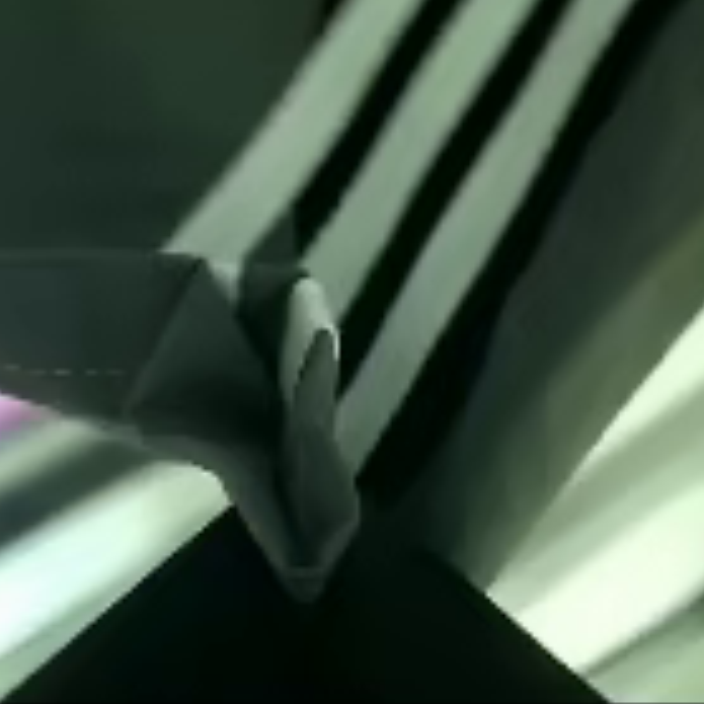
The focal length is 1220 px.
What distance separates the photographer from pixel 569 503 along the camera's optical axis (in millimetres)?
442

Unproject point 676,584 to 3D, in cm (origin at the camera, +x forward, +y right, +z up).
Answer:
(52.5, 13.5, -9.7)

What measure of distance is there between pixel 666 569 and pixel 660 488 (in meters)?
0.051

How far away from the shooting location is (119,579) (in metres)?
0.313

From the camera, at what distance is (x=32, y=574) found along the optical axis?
0.295m

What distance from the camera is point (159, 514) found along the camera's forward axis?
312mm

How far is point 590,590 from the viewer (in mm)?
479

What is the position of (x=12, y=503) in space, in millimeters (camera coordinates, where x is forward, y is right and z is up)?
(281, -79, -36)

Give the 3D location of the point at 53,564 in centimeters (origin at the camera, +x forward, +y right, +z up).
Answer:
(29.7, -7.3, -5.2)

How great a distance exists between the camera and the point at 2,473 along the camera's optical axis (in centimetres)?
27.6

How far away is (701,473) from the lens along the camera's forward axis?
0.496 m

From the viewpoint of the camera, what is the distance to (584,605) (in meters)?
0.482

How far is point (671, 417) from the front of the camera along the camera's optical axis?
46.1cm
